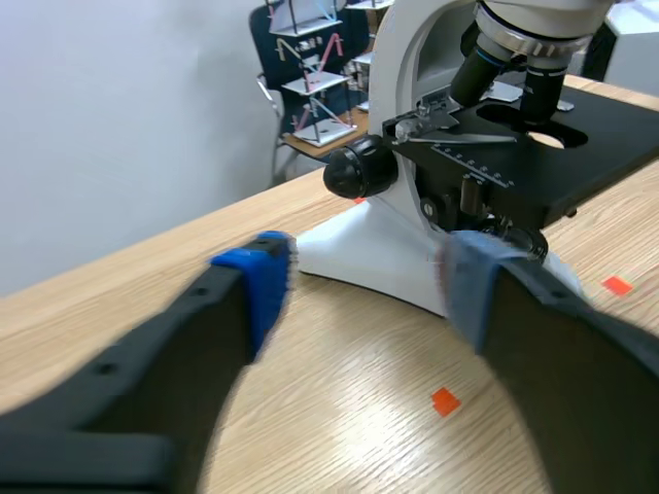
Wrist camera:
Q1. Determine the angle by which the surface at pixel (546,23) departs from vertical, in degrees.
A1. Approx. 17 degrees

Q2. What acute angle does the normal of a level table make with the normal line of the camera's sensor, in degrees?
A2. Approx. 50 degrees

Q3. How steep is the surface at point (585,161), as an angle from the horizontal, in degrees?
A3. Approx. 2 degrees

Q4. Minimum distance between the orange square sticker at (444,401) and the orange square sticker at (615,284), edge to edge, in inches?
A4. Approx. 7.7 inches

